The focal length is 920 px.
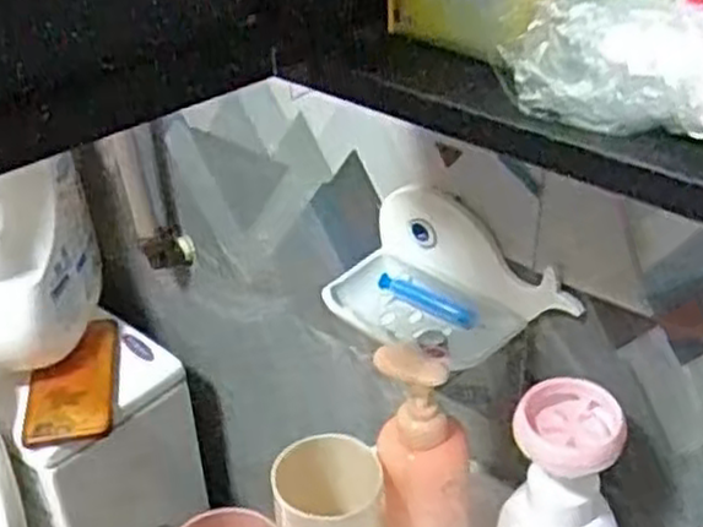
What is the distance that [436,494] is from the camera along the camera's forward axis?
0.601 metres

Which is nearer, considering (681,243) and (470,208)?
(681,243)

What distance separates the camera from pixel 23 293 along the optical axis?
0.821 meters

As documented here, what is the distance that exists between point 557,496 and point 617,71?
27.5cm

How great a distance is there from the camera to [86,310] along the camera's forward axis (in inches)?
33.99

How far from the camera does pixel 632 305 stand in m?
0.542

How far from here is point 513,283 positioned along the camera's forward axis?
23.22 inches

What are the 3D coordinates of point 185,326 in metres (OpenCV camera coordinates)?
(-0.165, 0.063, 0.919)

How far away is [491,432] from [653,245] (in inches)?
8.88

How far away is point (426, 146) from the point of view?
1.952 feet

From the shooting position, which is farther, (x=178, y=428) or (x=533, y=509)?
(x=178, y=428)

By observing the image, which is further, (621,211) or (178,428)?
(178,428)

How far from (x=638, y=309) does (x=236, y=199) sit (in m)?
0.368

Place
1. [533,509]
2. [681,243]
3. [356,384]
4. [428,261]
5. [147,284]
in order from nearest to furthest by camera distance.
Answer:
[681,243] → [533,509] → [428,261] → [356,384] → [147,284]

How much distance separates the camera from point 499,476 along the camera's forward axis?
695 mm

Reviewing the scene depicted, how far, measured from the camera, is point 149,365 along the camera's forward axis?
873mm

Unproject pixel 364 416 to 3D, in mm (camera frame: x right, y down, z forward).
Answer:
(12, 132, 792)

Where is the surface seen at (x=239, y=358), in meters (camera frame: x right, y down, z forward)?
(-0.110, 0.094, 0.912)

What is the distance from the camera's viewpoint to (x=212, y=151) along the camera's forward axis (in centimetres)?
76.2

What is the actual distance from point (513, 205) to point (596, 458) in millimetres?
163

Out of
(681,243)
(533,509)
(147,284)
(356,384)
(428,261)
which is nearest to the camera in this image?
(681,243)

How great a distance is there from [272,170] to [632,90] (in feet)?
1.277

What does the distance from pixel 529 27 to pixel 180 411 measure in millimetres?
551
